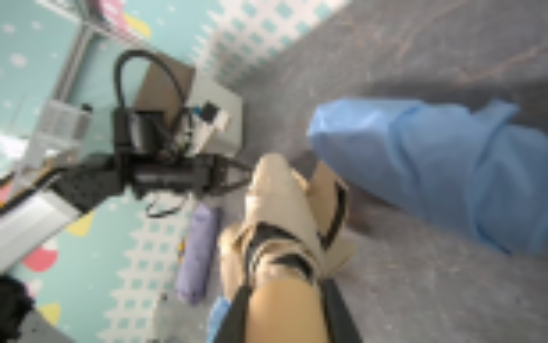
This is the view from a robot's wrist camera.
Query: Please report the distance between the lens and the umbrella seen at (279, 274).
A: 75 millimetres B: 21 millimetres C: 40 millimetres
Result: A
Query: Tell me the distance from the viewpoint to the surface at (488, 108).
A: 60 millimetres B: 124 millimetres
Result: B
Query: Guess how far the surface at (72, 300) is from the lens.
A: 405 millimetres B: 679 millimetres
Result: B
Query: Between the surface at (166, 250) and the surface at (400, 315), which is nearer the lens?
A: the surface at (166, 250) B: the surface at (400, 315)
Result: B
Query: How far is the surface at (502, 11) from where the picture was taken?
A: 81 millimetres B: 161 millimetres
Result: B
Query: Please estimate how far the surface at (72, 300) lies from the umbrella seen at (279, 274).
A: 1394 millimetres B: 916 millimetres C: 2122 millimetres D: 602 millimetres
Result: B
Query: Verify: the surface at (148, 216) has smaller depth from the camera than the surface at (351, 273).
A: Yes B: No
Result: B
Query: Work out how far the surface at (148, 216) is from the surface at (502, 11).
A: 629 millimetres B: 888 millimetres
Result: B
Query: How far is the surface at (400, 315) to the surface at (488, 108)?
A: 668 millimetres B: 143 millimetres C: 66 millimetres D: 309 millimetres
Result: B
